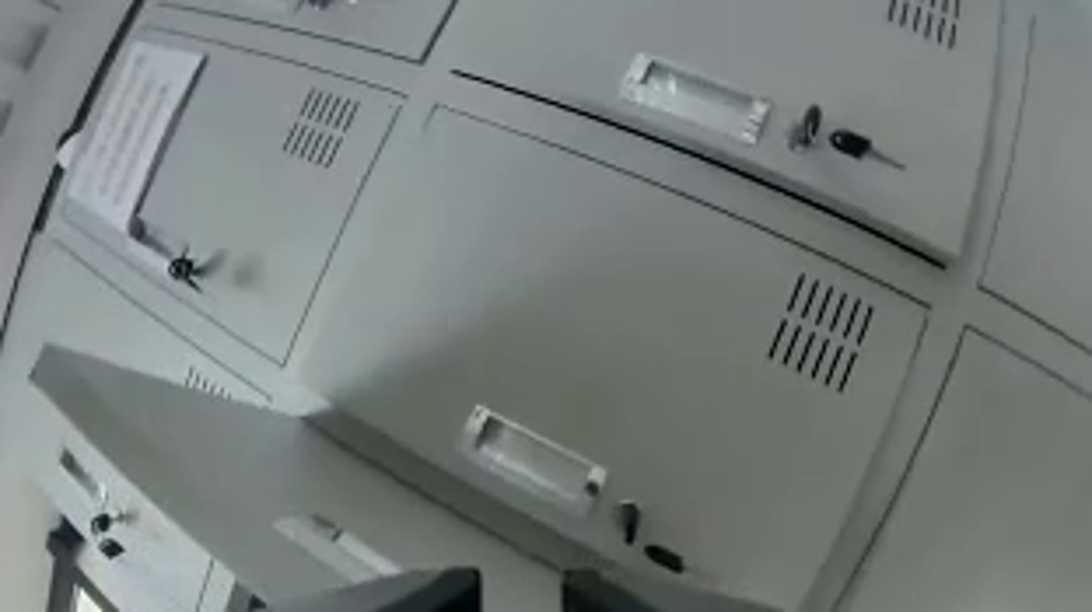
[INFO] the locker near 624,361 width: 25.2cm.
